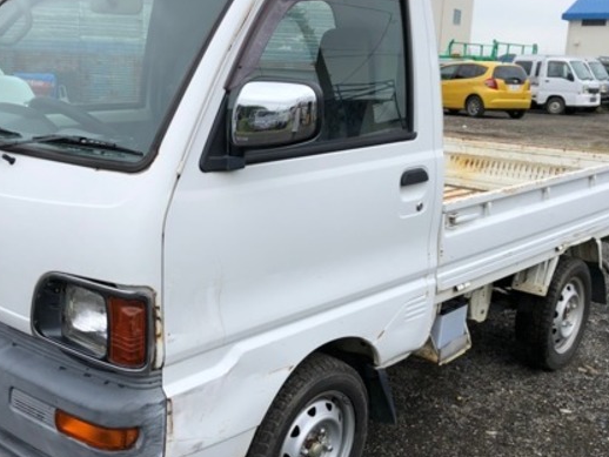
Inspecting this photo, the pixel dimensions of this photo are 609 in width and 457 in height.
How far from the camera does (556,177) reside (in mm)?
4167

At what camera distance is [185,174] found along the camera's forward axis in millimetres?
2212

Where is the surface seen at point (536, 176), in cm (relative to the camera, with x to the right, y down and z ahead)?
(157, -35, 536)

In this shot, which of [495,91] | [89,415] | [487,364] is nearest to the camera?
[89,415]

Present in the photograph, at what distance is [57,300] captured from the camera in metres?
2.30

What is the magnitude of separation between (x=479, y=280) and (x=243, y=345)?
5.06 ft

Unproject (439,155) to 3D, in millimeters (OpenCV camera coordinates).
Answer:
(551, -300, 3212)

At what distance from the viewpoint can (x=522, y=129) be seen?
20185mm

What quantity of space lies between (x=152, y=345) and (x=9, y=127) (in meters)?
1.05

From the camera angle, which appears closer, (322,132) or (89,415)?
(89,415)

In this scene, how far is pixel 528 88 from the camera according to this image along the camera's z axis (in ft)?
75.0

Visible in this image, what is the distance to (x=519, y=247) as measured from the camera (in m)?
3.92

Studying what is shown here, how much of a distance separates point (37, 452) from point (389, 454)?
1.77 meters

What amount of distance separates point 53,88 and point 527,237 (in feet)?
8.02

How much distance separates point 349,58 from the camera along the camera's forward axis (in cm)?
290

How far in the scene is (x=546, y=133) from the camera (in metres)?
19.5

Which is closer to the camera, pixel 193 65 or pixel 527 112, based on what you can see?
pixel 193 65

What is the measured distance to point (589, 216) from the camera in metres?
4.58

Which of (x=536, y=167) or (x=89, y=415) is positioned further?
(x=536, y=167)

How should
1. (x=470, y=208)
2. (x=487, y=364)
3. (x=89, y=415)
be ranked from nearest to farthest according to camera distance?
(x=89, y=415) < (x=470, y=208) < (x=487, y=364)

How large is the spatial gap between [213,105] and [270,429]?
114 centimetres

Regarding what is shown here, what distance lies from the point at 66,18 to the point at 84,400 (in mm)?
1601

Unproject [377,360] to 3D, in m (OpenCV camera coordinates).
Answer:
(0.29, 0.53, 3.10)
